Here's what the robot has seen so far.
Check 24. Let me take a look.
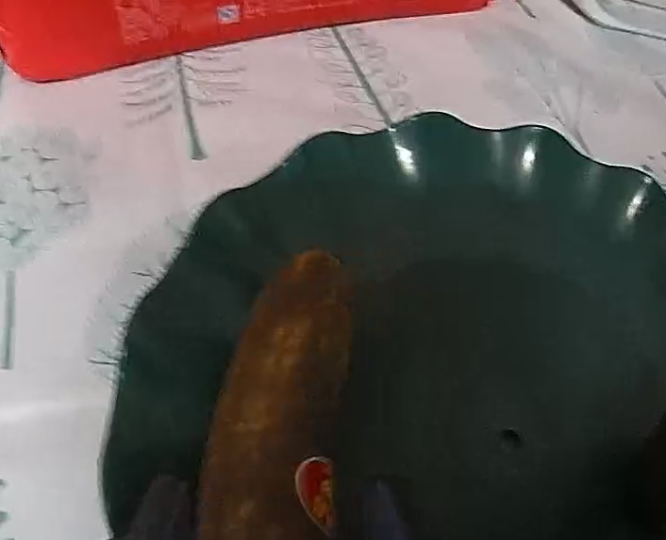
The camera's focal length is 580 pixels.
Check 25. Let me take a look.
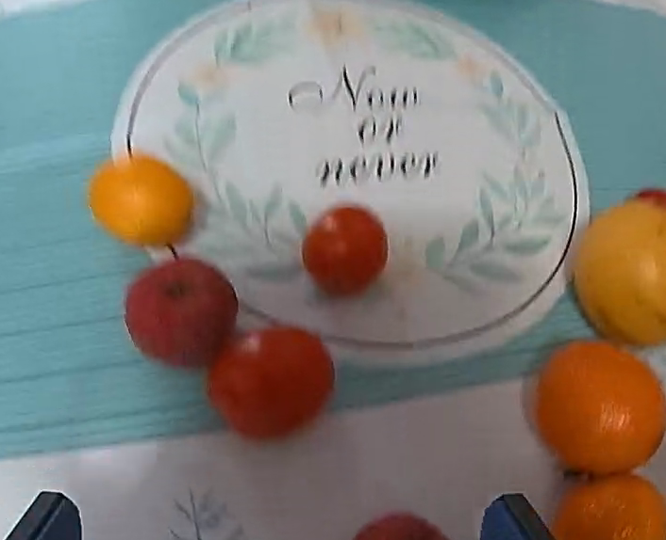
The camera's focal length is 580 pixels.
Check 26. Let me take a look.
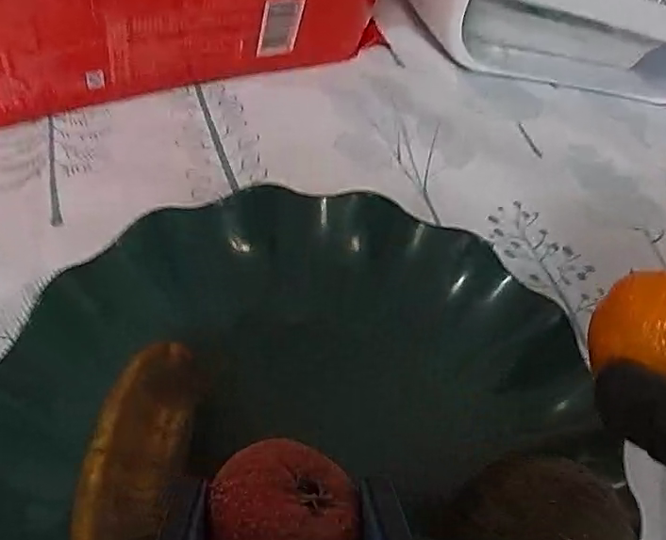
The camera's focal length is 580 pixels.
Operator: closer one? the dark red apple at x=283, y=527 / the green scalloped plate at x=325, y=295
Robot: The dark red apple is closer to the camera.
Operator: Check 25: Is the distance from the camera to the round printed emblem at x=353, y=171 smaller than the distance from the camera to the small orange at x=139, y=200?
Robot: No.
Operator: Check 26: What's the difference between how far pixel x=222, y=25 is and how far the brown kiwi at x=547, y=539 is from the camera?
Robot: 13.3 centimeters more distance.
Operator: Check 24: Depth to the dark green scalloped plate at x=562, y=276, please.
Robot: The dark green scalloped plate at x=562, y=276 sits about 20.1 centimeters away.
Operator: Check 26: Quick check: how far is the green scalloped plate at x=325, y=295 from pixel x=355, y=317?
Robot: My estimate is 1.5 centimeters.
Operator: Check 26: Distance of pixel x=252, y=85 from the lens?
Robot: About 31.6 centimeters from the camera.
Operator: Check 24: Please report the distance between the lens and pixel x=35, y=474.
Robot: Looks like 15.7 centimeters.
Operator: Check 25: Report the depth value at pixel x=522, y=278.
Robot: About 21.3 centimeters from the camera.
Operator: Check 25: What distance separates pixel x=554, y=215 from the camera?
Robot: I'd say 23.1 centimeters.
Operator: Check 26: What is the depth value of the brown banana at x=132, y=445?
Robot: Maybe 15.9 centimeters.
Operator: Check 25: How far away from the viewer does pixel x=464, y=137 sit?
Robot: Its depth is about 24.2 centimeters.
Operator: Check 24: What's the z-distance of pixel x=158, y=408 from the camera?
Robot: Depth: 14.9 centimeters.
